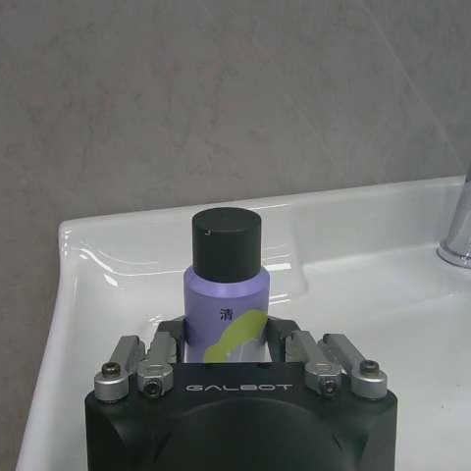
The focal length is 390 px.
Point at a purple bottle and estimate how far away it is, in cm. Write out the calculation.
Position in the image: (226, 282)
Endpoints: (184, 285), (269, 285)
Span in pixels = 269 - 184 = 85 px
True span ≈ 4.0 cm
Distance = focal length * true span / span in pixels = 390 * 4.0 / 85 = 18.4 cm
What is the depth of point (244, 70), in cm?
33.8
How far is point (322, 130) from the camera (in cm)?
37.6
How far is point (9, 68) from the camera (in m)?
0.30
